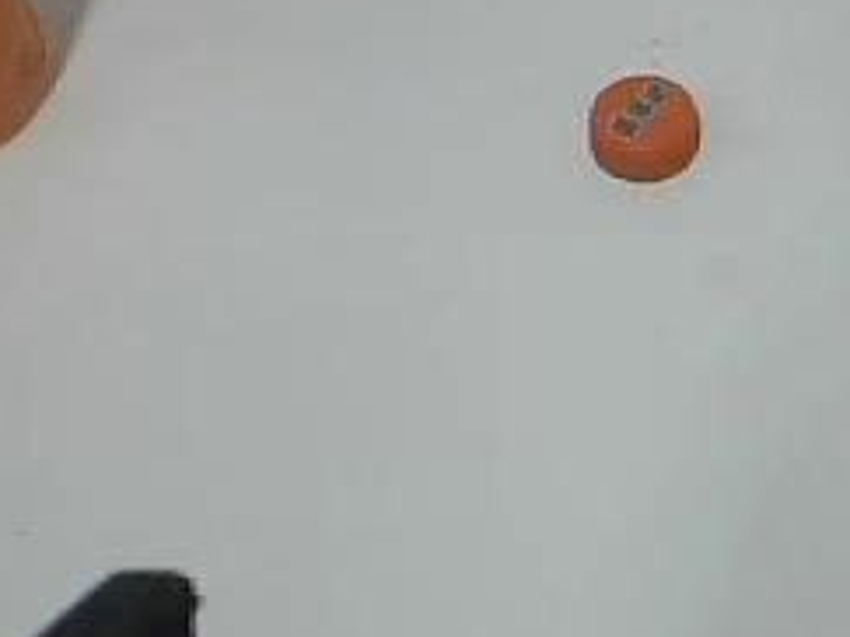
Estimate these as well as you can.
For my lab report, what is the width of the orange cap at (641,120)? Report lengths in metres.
Something like 0.028 metres.
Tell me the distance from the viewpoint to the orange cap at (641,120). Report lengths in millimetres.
Roughly 447 millimetres from the viewpoint.
